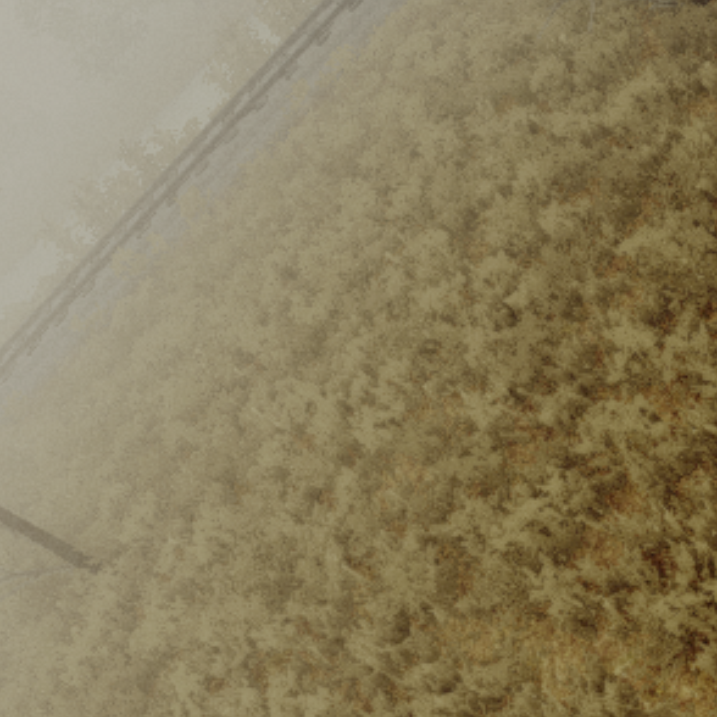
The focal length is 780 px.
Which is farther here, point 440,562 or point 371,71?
point 371,71

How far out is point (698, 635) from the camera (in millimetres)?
4977

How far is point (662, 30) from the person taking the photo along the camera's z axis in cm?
768

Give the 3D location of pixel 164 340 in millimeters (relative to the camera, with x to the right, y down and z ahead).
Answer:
(-3409, -402, 13667)

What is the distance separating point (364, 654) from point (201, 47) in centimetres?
2850

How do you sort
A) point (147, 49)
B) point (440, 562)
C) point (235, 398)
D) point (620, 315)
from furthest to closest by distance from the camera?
point (147, 49)
point (235, 398)
point (440, 562)
point (620, 315)

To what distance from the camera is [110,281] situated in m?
17.4

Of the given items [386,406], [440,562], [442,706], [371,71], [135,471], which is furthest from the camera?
[371,71]

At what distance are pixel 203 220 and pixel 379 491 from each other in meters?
9.20

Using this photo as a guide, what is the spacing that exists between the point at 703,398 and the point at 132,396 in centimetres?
950

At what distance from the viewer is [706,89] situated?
293 inches

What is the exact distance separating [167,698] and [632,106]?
7.04 metres

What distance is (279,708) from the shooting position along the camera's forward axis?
6558 millimetres

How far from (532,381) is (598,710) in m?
2.75

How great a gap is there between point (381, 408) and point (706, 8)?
16.7 feet

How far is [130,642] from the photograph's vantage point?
8780 mm

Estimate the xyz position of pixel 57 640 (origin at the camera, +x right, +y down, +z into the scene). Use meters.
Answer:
(-3.72, 3.36, 10.14)

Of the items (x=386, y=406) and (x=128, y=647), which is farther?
(x=128, y=647)

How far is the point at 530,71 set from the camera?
31.2ft

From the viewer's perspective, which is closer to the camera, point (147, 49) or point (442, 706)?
point (442, 706)

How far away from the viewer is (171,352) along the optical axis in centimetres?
1299

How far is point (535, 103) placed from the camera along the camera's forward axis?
9.57m
